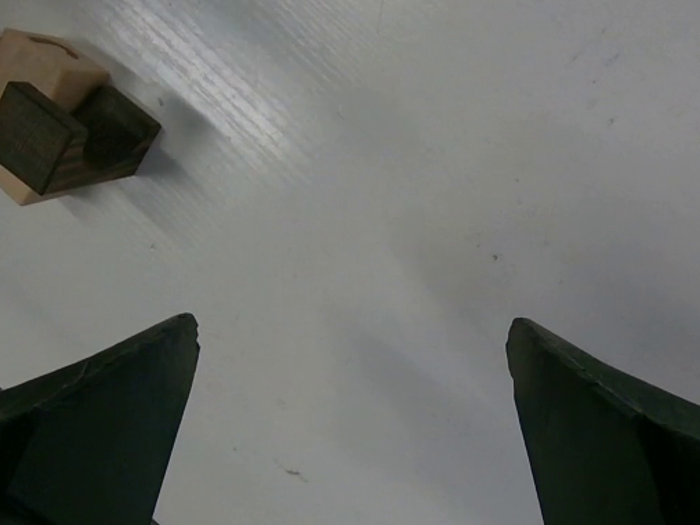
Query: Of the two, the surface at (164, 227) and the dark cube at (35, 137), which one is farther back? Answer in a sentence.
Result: The surface at (164, 227) is further.
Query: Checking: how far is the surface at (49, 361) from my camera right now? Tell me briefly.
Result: Depth: 0.302 m.
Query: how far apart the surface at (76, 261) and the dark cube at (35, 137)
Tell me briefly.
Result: Straight line: 0.097 m.
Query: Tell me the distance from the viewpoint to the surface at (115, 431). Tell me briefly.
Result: Roughly 0.105 m from the viewpoint.
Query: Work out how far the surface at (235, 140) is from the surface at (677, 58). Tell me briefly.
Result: ~0.180 m
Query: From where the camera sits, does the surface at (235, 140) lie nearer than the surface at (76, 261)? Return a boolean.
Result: true
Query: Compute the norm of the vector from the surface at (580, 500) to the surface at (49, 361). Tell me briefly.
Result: approx 0.292 m
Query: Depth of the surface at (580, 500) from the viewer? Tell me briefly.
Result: Close to 0.095 m.
